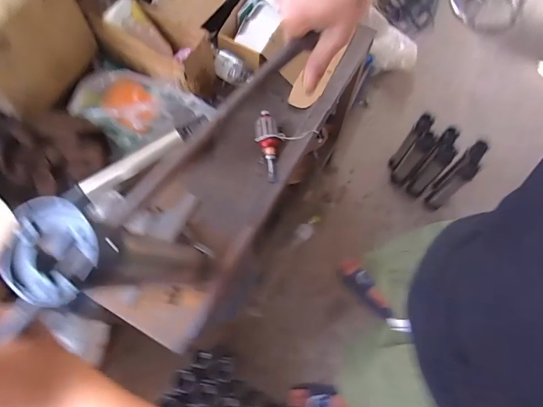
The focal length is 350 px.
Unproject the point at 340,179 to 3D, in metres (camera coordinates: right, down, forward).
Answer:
(0.323, -0.110, 1.646)

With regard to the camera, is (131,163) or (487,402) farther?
(131,163)

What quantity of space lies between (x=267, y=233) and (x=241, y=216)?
2.029ft

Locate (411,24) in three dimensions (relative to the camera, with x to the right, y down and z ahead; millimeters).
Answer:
(776, -997, 1961)

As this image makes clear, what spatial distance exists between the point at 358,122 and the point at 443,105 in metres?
0.503

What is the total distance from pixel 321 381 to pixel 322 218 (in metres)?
0.636

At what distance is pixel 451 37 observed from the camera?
6.600 ft

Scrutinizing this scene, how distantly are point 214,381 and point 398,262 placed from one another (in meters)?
0.706

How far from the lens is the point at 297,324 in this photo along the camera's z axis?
137.5cm

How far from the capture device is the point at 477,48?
2.001 meters

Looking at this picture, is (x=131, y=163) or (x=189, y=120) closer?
(x=131, y=163)

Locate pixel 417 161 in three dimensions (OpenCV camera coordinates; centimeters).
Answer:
(61.9, -17.8, 149.2)

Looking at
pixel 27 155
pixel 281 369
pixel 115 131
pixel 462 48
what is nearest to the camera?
pixel 27 155

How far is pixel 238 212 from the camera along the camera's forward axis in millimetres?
836

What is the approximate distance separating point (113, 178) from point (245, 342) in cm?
82.2

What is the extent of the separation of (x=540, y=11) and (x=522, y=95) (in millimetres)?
476

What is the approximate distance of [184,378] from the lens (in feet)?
3.508

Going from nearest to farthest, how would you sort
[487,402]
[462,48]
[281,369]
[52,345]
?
[52,345] < [487,402] < [281,369] < [462,48]

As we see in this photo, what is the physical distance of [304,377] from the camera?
130.5 centimetres

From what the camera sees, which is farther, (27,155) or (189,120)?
(189,120)

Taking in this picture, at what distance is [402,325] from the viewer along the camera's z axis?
0.582 metres

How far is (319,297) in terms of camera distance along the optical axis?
1435mm

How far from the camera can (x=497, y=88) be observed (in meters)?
1.934
